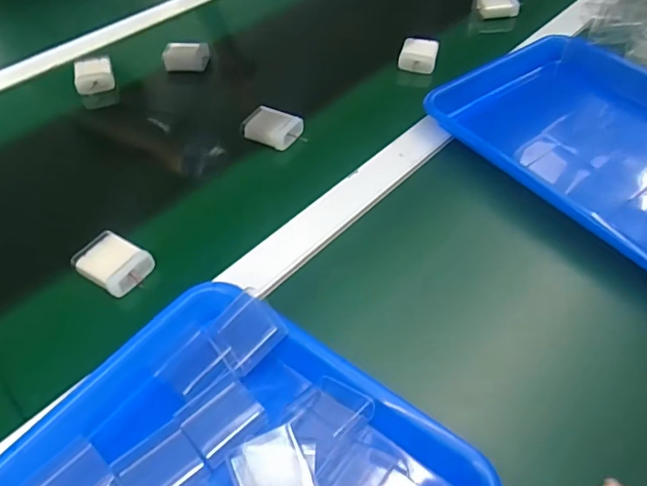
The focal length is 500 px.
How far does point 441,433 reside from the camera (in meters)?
0.309

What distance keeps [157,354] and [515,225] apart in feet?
1.220

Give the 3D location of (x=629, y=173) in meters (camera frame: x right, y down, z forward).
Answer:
(0.371, -0.084, 0.611)

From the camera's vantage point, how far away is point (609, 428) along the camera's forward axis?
19.08 inches

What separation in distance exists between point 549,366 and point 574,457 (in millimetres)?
93

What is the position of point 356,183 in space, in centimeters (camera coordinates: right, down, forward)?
(3.1, -5.7, 47.8)

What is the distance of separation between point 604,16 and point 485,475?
1.996ft

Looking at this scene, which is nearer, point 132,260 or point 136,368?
point 136,368

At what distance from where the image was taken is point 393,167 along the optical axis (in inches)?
19.42

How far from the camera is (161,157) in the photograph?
3.557ft

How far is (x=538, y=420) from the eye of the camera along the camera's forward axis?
0.547 m

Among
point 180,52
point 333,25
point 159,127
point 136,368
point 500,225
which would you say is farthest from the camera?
point 333,25

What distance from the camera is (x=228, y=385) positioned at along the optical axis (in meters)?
0.340

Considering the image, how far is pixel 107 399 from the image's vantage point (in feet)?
1.086

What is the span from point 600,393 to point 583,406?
2.6cm

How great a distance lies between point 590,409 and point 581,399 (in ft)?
0.039

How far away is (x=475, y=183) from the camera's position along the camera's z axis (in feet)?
1.751

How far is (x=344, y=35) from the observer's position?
5.012ft

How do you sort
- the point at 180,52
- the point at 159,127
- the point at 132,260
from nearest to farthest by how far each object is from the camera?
the point at 132,260
the point at 180,52
the point at 159,127

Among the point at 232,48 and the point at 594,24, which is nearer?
the point at 594,24

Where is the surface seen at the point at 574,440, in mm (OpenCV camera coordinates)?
(259, 203, 518)

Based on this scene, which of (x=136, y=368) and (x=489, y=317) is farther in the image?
(x=489, y=317)

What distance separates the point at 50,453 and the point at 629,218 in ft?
2.135
